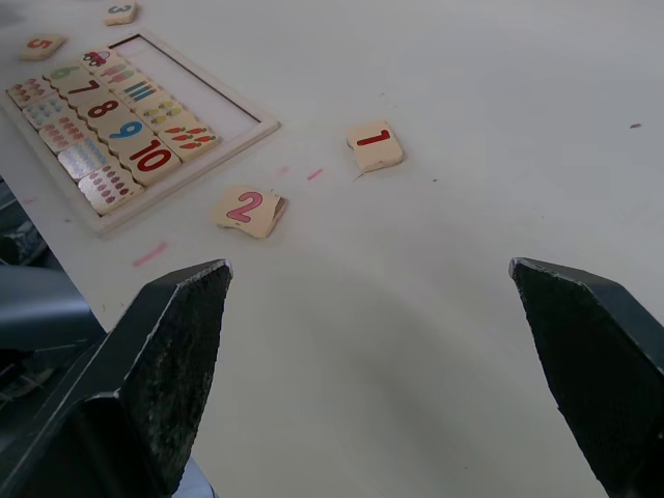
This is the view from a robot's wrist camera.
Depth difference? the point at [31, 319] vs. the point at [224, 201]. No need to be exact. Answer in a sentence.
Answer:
Relative to the camera, the point at [31, 319] is deeper than the point at [224, 201] by 160 mm.
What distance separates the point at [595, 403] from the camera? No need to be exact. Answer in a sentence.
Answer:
The distance between the lens and the point at [595, 403] is 71 mm.
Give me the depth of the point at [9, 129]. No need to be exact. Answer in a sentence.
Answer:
The distance from the camera to the point at [9, 129] is 285 mm.
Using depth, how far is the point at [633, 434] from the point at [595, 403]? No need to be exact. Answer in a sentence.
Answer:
Taking depth into account, the point at [633, 434] and the point at [595, 403] are 9 mm apart.
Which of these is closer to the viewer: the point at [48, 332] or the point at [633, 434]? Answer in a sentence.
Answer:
Between the point at [48, 332] and the point at [633, 434], the one more in the foreground is the point at [633, 434].
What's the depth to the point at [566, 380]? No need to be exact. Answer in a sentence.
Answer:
Measured from the camera, the point at [566, 380] is 79 mm away.
